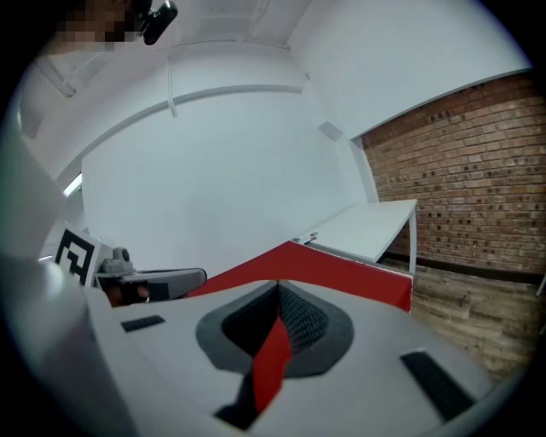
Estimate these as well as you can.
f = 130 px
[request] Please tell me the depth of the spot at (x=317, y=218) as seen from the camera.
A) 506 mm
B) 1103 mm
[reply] B
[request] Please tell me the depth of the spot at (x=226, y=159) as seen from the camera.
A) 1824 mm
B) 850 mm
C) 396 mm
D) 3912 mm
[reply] B
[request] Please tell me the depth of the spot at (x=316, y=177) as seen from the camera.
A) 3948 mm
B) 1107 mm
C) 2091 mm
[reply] B
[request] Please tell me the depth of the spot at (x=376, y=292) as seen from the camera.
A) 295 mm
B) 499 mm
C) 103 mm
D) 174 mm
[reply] A
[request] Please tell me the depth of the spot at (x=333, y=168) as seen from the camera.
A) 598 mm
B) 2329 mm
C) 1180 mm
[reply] C
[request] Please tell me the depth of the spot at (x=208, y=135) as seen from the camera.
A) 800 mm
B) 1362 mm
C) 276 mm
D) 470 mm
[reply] A
